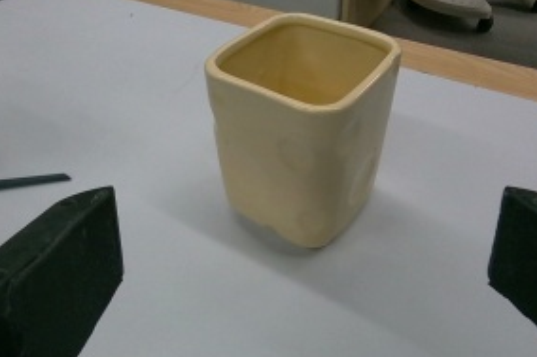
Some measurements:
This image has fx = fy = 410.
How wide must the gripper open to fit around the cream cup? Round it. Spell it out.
ten centimetres

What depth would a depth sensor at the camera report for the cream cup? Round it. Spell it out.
eighteen centimetres

